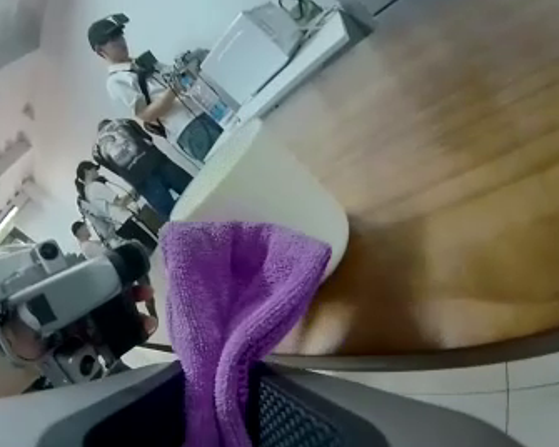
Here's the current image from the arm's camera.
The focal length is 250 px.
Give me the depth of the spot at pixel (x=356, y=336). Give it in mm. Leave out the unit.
126
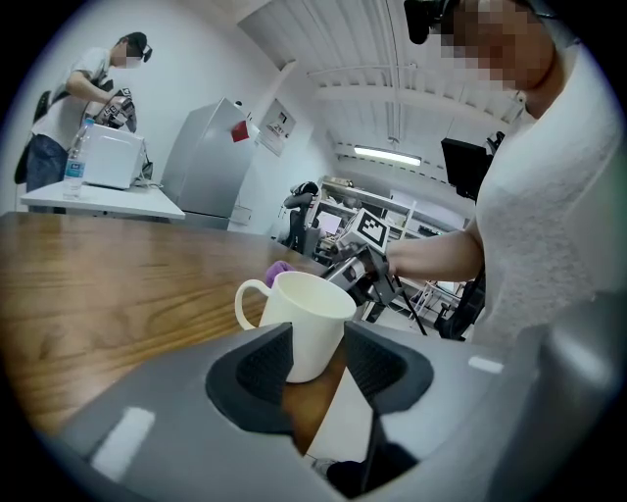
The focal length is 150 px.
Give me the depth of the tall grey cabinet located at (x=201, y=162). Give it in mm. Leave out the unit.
798
